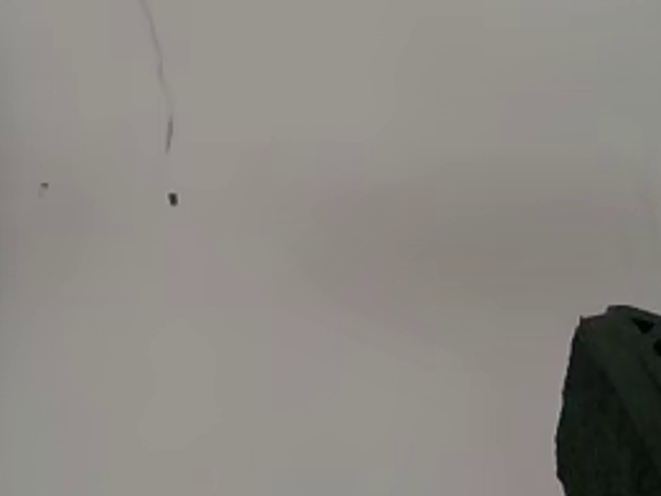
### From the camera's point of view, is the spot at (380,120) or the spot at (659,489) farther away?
The spot at (380,120).

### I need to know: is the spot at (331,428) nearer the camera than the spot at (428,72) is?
Yes.

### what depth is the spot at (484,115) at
Approx. 49.6 centimeters.

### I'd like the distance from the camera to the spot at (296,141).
Approx. 47.2 centimeters.

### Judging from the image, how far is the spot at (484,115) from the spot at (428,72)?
Approx. 3.6 centimeters.

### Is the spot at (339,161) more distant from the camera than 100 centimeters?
No.

